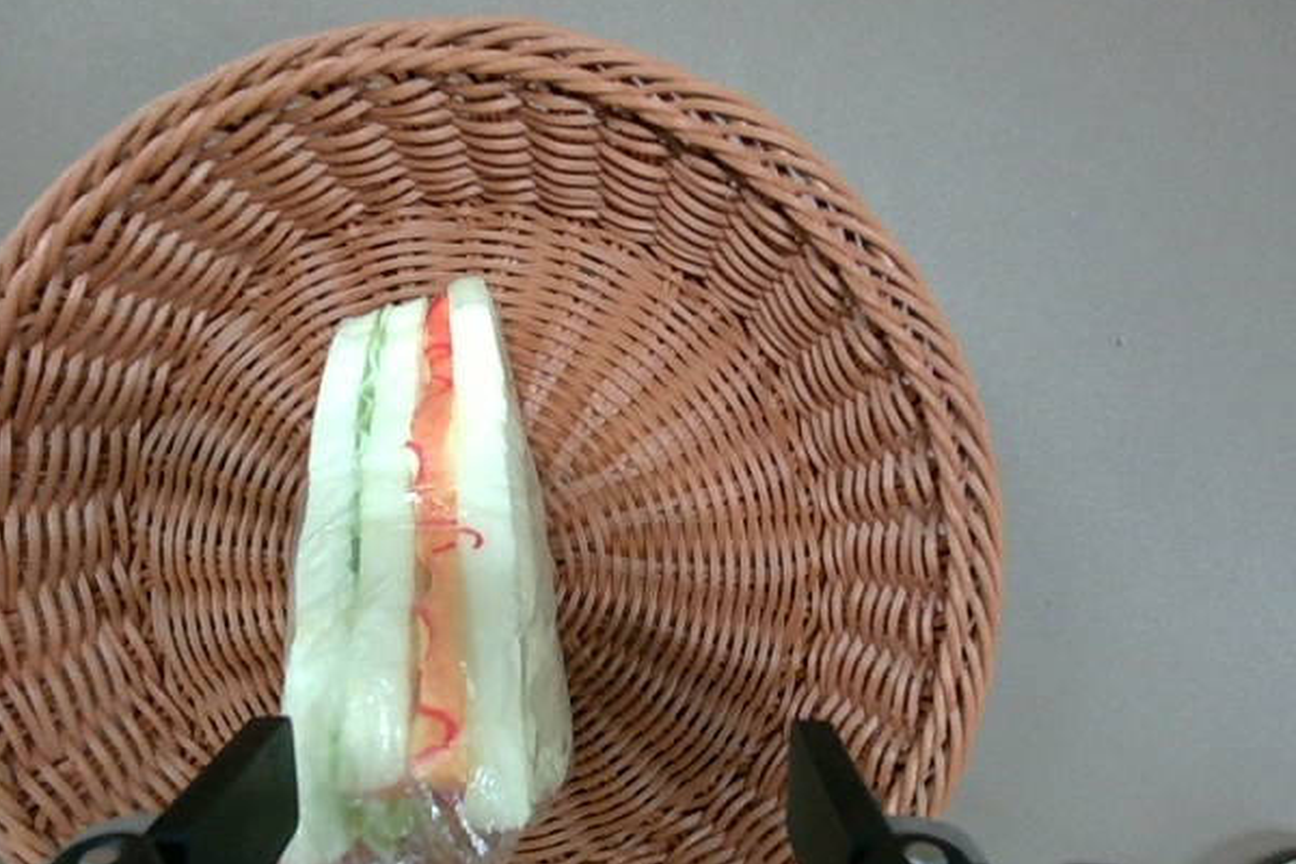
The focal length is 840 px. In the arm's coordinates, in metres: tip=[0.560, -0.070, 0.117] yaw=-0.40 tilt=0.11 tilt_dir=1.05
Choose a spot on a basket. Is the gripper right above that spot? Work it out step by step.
Basket: at (757, 422)
Spot straight below the gripper: (552, 707)
Gap right in the image ≈ 0.061 m
Gap up in the image ≈ 0.059 m
Image right, in the arm's axes = (cos(yaw), sin(yaw)) = (cos(-0.40), sin(-0.40)) = (0.921, -0.389)
Image up, in the arm's axes = (-sin(yaw), cos(yaw)) = (0.389, 0.921)
Move = gap right · image right + gap up · image up = 0.061 · (0.921, -0.389) + 0.059 · (0.389, 0.921) = (0.079, 0.031) m
New position = tip + move = (0.560, -0.070) + (0.079, 0.031) = (0.639, -0.039) m
Length of the move = √(0.079² + 0.031²) = 0.085 m
Lined up (within 0.02 m)? 0.085 ≥ 0.02, so no
